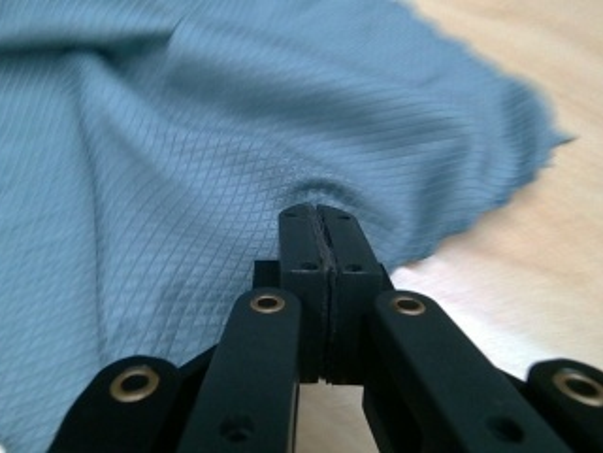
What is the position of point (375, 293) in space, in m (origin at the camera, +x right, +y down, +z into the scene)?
(0.014, 0.013, 0.078)

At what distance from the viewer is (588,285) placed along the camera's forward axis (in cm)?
12.4

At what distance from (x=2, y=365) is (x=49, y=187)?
0.157 feet

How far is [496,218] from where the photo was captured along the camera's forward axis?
0.427 ft

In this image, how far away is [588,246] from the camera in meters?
0.130

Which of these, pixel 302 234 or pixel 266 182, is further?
pixel 266 182

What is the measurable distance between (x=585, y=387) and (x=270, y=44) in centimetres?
13.0

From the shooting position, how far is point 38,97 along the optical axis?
0.128 m

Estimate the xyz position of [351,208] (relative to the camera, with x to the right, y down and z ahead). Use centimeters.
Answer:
(1.4, -0.5, 11.8)

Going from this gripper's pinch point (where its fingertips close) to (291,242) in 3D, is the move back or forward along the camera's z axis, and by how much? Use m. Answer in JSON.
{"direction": "back", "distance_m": 0.026}

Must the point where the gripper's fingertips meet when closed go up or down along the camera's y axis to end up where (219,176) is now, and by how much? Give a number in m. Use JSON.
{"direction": "up", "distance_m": 0.020}

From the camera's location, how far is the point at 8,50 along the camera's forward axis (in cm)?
13.5

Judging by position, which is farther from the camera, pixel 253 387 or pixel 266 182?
pixel 266 182

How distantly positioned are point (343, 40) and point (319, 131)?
0.046 metres

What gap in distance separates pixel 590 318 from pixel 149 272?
0.398ft

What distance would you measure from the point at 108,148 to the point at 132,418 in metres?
0.083

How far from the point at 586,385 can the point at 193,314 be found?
73mm

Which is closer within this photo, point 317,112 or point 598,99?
point 317,112

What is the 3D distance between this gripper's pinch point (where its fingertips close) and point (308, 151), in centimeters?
3.3

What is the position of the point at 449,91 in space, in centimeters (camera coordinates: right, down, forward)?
(4.9, -4.5, 14.0)

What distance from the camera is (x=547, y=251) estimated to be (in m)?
0.127

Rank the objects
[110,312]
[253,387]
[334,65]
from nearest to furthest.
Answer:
[253,387]
[110,312]
[334,65]

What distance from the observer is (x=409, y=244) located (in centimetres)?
10.7

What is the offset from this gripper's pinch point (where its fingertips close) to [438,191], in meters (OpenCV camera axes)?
(0.036, -0.016, 0.006)

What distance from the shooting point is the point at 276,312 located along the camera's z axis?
0.229 ft

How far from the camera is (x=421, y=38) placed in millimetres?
160

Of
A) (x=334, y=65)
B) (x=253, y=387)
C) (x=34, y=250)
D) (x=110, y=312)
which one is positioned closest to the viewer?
(x=253, y=387)
